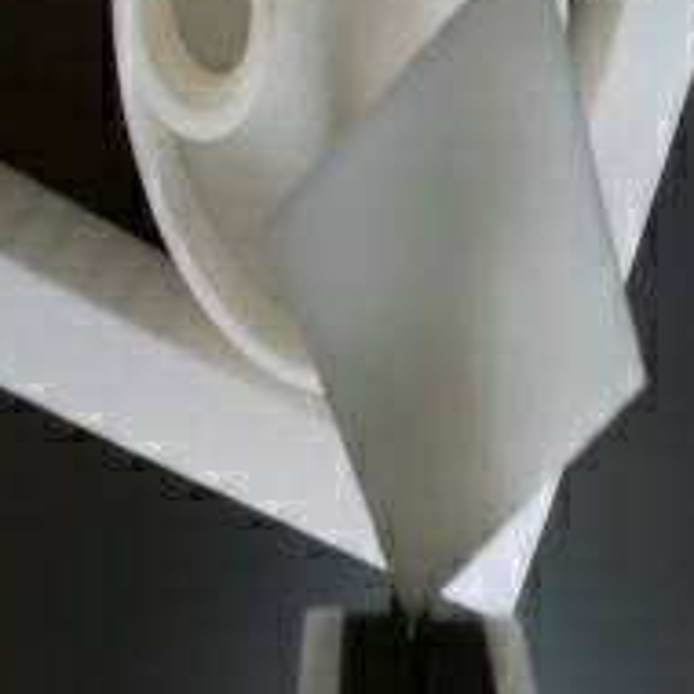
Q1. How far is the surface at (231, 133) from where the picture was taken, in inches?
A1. 6 in

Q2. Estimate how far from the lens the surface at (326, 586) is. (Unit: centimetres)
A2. 20 cm

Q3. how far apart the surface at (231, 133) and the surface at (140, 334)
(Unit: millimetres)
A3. 38 mm

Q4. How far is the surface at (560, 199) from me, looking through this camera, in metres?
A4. 0.09 m

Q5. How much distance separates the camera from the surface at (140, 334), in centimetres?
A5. 15 cm

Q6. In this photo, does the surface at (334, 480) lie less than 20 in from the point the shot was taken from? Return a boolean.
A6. True

